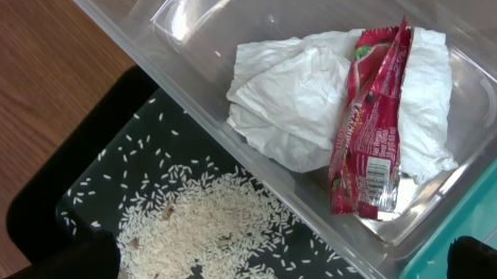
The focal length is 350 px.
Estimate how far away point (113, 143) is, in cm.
31.5
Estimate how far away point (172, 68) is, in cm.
28.9
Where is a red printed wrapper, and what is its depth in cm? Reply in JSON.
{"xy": [365, 154], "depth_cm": 24.0}
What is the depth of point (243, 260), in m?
0.293
